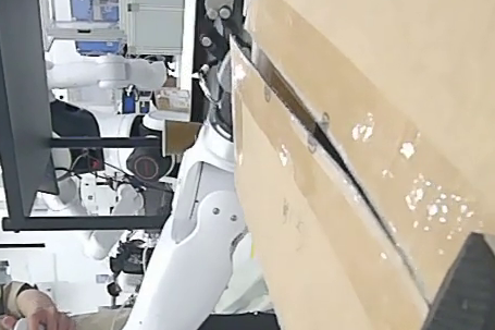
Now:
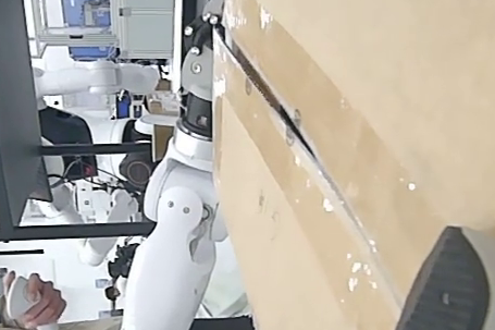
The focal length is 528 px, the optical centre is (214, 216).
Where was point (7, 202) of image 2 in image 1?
[18, 192]
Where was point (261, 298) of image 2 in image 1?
[287, 290]
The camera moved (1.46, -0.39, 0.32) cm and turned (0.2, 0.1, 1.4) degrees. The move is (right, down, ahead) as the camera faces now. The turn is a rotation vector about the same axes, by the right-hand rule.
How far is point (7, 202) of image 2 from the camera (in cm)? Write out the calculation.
Same point in image 1: (18, 192)
Lens distortion: small
With the camera's turn undone = (18, 192) rotated by (-0.2, -0.1, -1.4) degrees = (16, 199)
Disparity in x = 16 - 7 = 9 px, too small to triangulate
Depth by eye ~ 78.4 cm
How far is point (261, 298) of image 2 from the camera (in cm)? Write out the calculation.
Same point in image 1: (287, 290)
Lens distortion: small
With the camera's turn undone = (287, 290) rotated by (-0.2, -0.1, -1.4) degrees = (288, 290)
Disparity in x = 288 - 261 = 27 px
Pixels from centre = 288 - 214 = 74 px
Depth = (focal length * move right - pixels from centre * move ahead) / disparity = (528 * 1.46 - 74 * 0.32) / 27 = (770.88 - 23.68) / 27 = 747.2 / 27 = 27.7 cm
